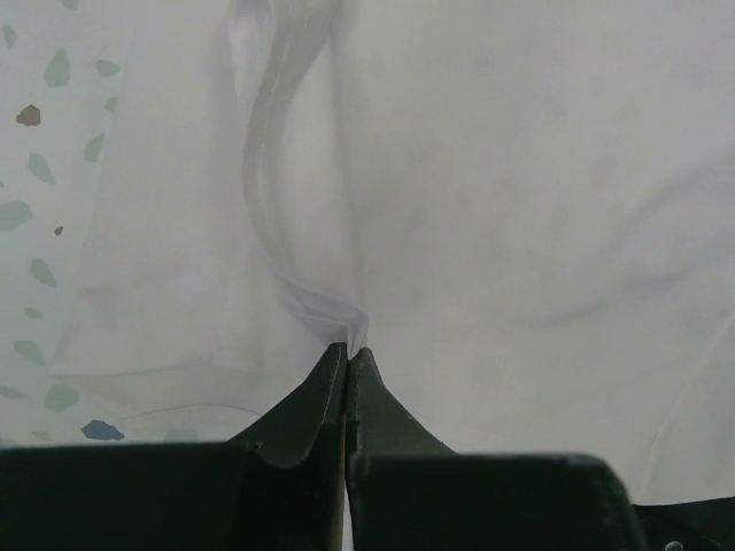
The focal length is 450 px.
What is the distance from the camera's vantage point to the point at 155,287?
22.7 cm

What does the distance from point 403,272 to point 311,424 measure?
158mm

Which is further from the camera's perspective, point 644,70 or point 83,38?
point 644,70

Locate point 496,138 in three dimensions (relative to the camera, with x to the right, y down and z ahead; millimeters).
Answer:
(60, -70, 221)

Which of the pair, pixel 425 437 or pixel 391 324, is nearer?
pixel 425 437

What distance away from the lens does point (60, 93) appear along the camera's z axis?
0.198 m

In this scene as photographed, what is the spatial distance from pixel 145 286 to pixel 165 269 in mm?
14

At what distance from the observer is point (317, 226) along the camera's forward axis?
0.226 meters

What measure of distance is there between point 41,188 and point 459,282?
0.687 feet

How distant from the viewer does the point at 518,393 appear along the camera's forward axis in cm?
26.2

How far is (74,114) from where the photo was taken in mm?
201

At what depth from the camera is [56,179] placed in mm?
208

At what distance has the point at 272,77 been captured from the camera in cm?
20.4

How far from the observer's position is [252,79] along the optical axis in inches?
8.01

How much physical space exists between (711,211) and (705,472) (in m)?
0.171

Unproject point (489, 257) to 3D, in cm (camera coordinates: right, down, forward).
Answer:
(6.1, -1.1, 23.8)

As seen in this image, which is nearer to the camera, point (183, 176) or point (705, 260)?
point (183, 176)

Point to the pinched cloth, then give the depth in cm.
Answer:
(334, 311), 23.9 cm
